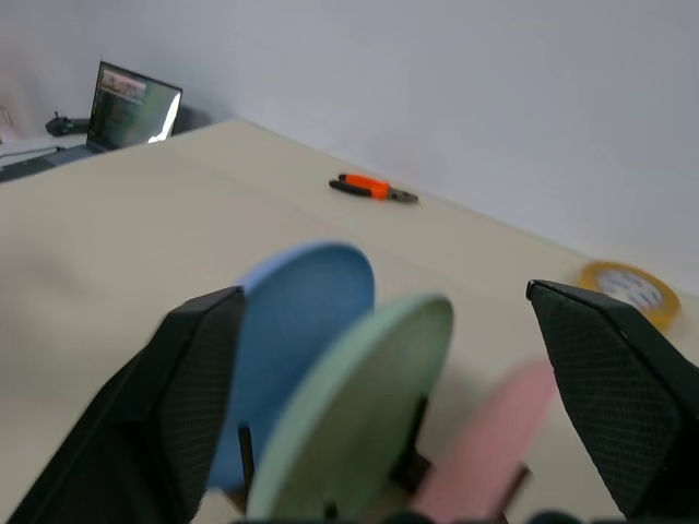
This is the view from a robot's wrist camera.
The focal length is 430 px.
(1) How far does the camera sit from the spot at (175,331)? A rough figure will do.
Solution: The depth is 3 inches.
(2) Depth of the spot at (399,181) from the viewer? A rough figure will do.
Solution: Roughly 31 inches from the viewpoint.
(3) How far is the spot at (105,82) from me, looking through this camera? A rough figure will do.
Solution: 43 inches from the camera.
(4) Distance of the spot at (181,325) from the lens? A rough figure will do.
Solution: It's about 3 inches away.
(5) What's the z-distance of the spot at (631,447) from the camera? A rough figure will do.
Solution: Roughly 3 inches.
